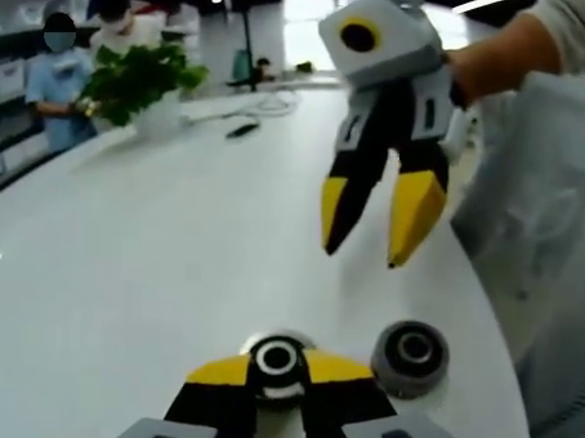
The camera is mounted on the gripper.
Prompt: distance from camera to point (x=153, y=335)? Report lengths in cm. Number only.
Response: 14.9

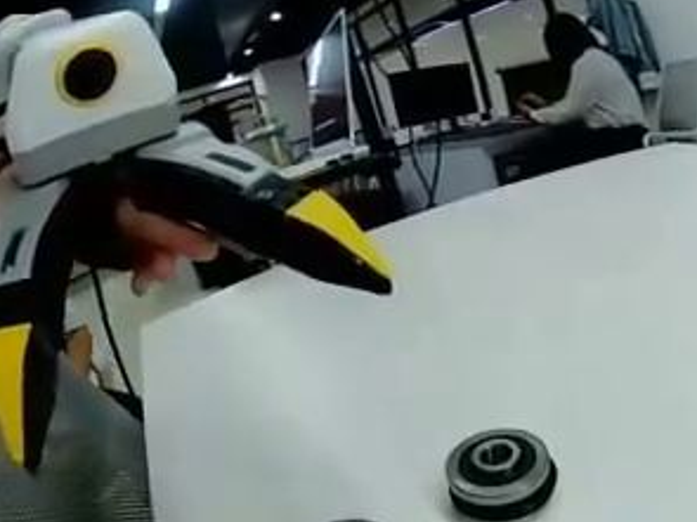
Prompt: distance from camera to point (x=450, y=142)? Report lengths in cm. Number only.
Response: 230.7

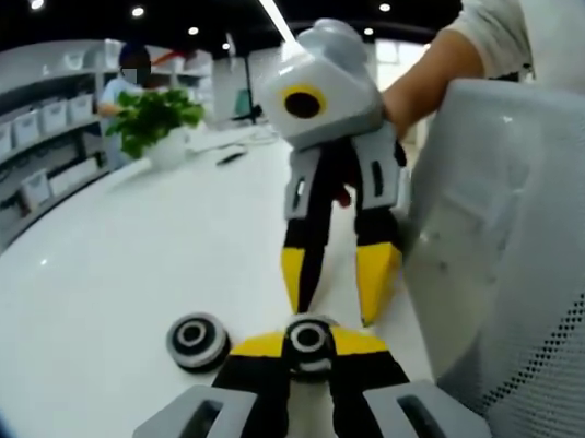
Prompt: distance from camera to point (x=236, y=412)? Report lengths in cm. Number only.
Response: 4.7

